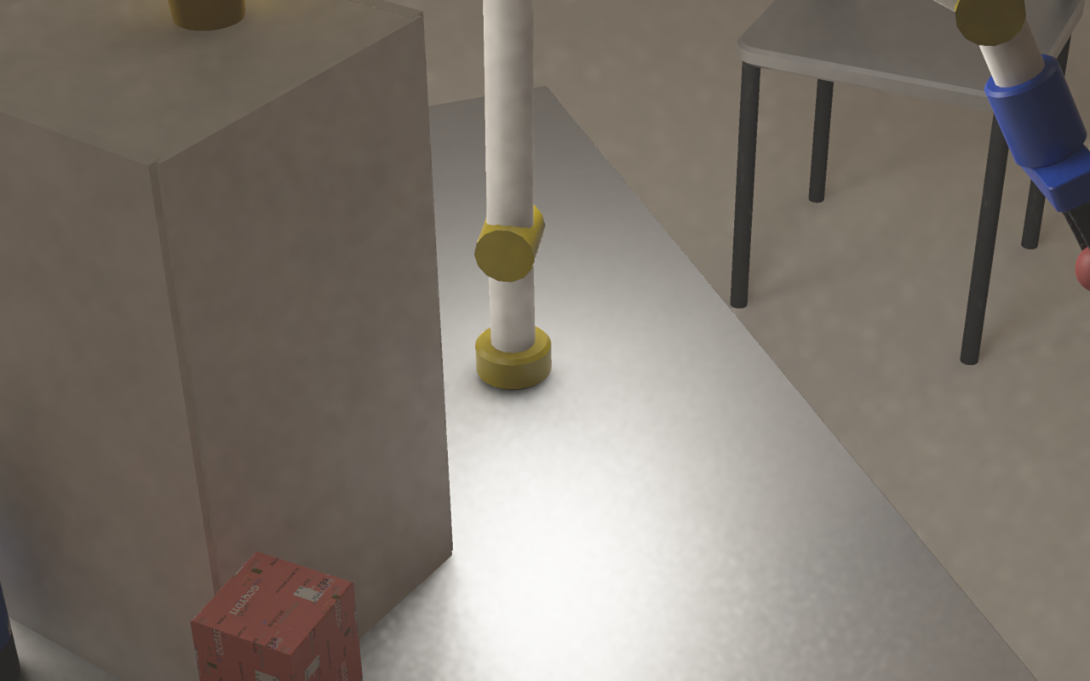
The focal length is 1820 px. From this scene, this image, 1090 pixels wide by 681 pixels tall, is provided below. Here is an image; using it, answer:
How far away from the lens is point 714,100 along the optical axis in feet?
11.708

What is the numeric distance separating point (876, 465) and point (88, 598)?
1479 mm

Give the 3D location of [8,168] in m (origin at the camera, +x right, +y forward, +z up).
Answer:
(-0.342, 1.161, 0.110)

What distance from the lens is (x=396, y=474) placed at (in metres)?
1.406

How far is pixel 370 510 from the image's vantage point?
139.1 cm

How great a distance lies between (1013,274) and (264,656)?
6.970 ft

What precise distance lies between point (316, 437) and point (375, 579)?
0.582ft

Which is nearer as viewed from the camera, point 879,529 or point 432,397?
point 432,397

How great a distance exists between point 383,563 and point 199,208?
0.412 metres

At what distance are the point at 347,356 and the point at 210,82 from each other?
23.3 centimetres

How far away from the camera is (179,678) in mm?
1349

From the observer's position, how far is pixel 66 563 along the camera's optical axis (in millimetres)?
1365

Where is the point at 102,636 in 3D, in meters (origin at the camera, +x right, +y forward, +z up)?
(-0.336, 1.387, -0.225)

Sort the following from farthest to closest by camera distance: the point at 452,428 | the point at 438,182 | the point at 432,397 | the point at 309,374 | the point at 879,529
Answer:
the point at 438,182 > the point at 452,428 > the point at 879,529 > the point at 432,397 > the point at 309,374

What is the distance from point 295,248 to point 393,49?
0.152m

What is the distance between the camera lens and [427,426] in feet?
4.668

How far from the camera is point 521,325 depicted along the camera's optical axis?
1.689 meters

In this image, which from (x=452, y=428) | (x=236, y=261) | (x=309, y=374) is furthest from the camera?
(x=452, y=428)

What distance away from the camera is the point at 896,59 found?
8.699 ft

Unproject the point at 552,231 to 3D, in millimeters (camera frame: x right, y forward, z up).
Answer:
(8, 1955, 116)

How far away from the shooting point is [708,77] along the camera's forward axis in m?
3.654
